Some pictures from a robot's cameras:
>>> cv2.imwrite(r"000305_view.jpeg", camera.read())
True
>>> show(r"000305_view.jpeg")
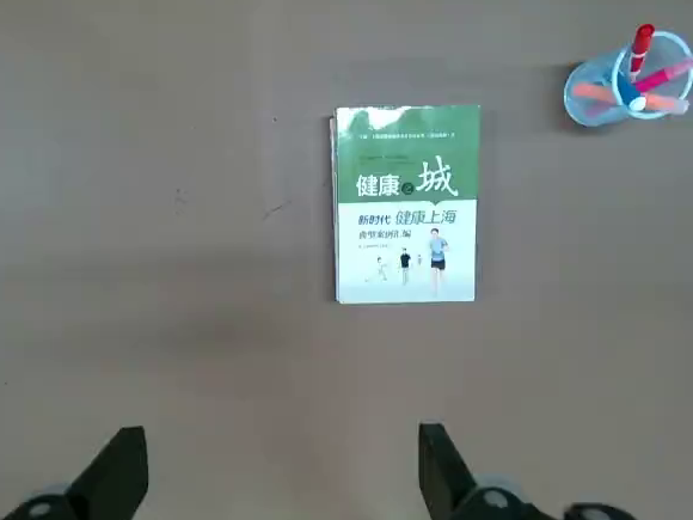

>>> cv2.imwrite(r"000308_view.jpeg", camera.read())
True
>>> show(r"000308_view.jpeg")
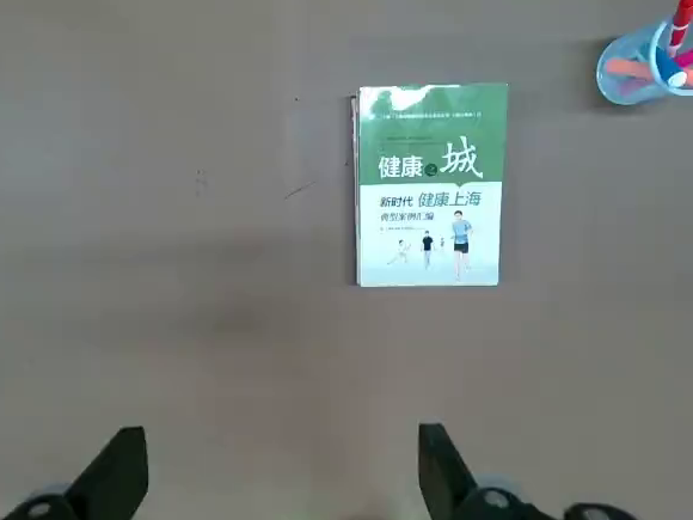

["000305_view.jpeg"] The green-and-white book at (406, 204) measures 0.178 meters across.
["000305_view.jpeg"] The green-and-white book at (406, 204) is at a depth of 0.571 meters.
